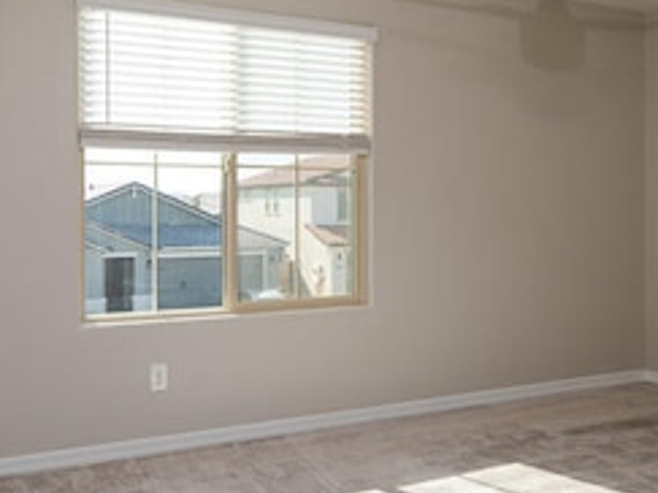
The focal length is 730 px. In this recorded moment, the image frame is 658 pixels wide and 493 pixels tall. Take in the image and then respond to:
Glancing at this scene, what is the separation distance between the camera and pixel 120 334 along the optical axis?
11.6 ft

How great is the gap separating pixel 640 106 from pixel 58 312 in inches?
160

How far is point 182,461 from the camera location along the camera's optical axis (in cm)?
352

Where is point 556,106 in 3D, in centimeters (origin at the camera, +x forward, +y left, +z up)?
(481, -147, 92)

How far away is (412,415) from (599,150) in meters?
2.21

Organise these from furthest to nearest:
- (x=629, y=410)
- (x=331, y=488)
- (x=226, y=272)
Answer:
1. (x=629, y=410)
2. (x=226, y=272)
3. (x=331, y=488)

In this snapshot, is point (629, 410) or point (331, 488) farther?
point (629, 410)

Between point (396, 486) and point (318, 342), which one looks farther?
point (318, 342)

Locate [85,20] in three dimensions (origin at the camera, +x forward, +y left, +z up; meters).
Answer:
(3.39, 1.17, 1.09)

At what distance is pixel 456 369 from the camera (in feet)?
14.9

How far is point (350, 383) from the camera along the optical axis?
4.17 meters

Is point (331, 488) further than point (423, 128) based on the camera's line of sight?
No

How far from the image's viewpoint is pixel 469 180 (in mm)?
4516

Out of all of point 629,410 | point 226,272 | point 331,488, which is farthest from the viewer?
point 629,410

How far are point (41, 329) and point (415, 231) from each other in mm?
2137

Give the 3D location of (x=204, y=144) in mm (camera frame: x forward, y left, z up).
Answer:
(3653, 639, 521)

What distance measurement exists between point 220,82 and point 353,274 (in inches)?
52.7

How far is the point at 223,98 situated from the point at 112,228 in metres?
0.87

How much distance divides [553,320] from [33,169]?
3355mm

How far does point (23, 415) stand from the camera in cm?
333

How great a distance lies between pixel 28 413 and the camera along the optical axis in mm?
3344

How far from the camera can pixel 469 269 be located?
4.56 metres

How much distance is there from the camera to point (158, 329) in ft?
11.8
